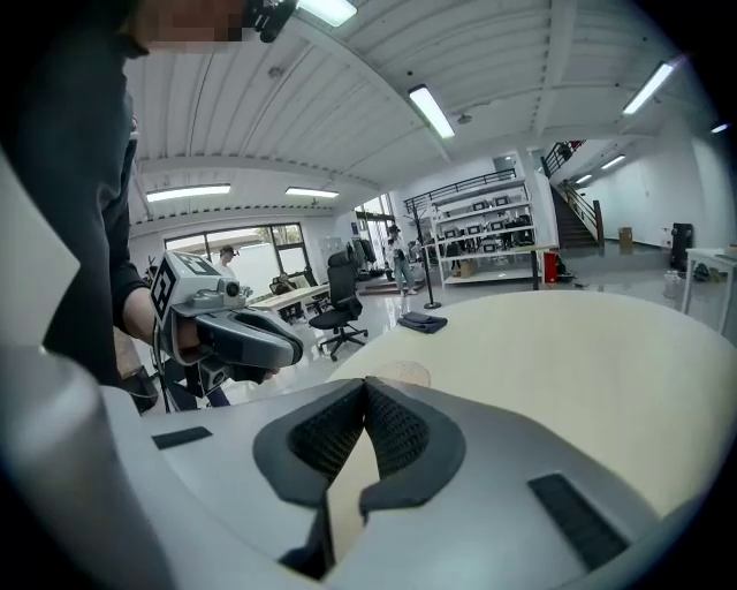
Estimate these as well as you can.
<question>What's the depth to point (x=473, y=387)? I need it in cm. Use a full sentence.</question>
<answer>Measured from the camera, point (x=473, y=387) is 24.1 centimeters away.</answer>
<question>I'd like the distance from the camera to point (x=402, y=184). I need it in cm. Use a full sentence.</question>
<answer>The range from the camera to point (x=402, y=184) is 382.4 centimeters.</answer>
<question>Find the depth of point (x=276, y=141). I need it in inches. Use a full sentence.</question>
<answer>Relative to the camera, point (x=276, y=141) sits at a depth of 69.9 inches.</answer>
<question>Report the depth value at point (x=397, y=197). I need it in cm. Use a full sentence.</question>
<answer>Along the camera's viewing axis, point (x=397, y=197) is 541.9 centimeters out.</answer>
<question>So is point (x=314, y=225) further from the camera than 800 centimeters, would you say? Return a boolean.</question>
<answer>False</answer>
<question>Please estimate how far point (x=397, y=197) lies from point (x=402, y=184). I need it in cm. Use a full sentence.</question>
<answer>The distance separating point (x=397, y=197) and point (x=402, y=184) is roughly 169.3 centimeters.</answer>
